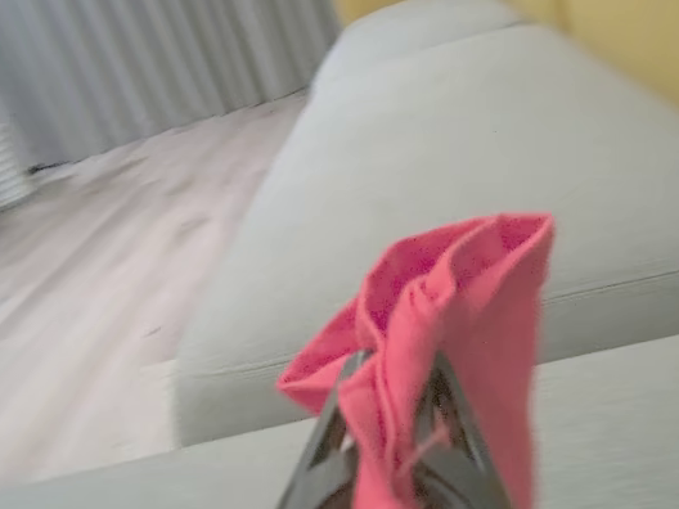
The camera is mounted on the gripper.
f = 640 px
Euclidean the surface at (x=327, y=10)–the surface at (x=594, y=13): 2.48 metres
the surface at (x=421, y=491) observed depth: 0.08 metres
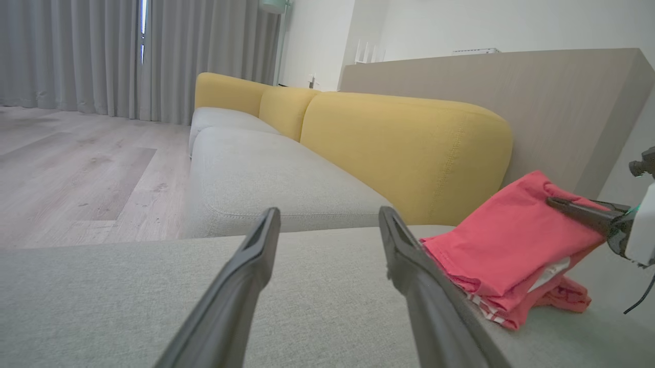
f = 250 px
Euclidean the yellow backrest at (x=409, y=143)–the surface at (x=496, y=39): 0.81 metres
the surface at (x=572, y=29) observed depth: 0.86 metres
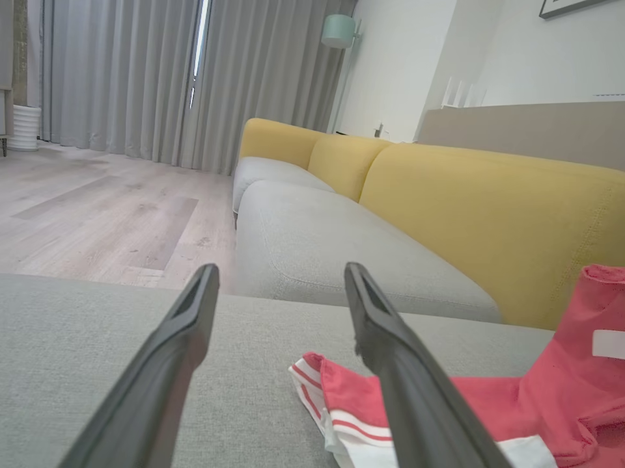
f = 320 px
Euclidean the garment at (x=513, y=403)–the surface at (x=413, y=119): 1.87 metres
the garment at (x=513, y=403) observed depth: 0.30 metres
